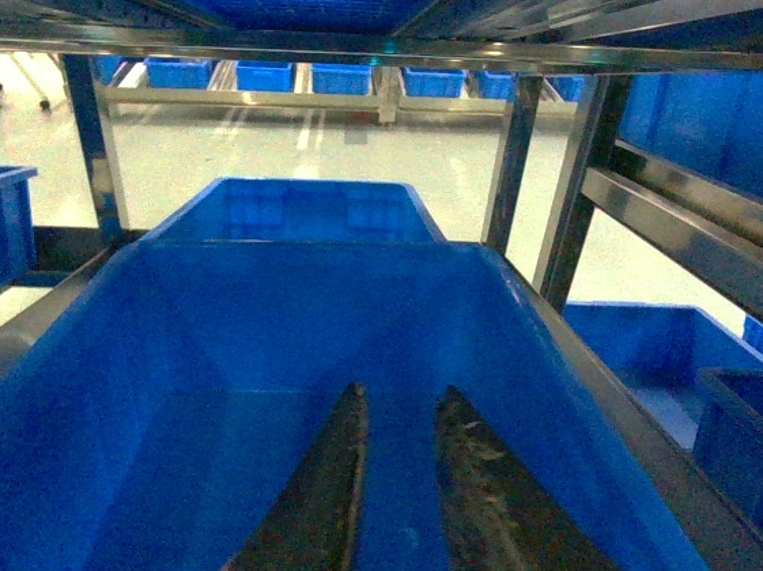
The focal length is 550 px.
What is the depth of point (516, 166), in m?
0.89
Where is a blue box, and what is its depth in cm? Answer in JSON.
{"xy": [237, 208], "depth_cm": 92.8}
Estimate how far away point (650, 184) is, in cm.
74.2
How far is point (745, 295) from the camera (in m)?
0.52
